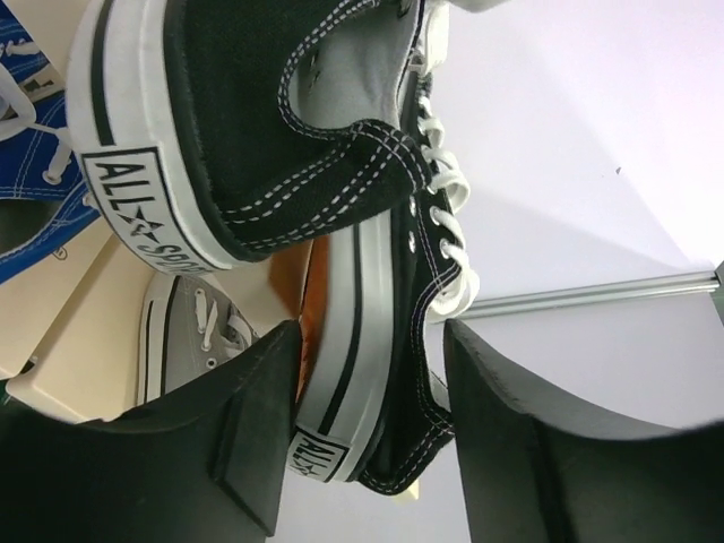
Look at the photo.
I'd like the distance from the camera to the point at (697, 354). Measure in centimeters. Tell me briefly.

80 centimeters or so.

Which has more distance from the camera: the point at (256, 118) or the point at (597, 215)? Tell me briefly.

The point at (597, 215), I'd say.

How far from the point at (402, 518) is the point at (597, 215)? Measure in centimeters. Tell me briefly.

That's roughly 64 centimeters.

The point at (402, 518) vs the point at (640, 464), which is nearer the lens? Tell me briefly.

The point at (640, 464) is in front.

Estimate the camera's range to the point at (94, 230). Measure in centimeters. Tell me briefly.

About 35 centimeters from the camera.

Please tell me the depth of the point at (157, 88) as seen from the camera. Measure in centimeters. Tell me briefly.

The camera is 9 centimeters from the point at (157, 88).

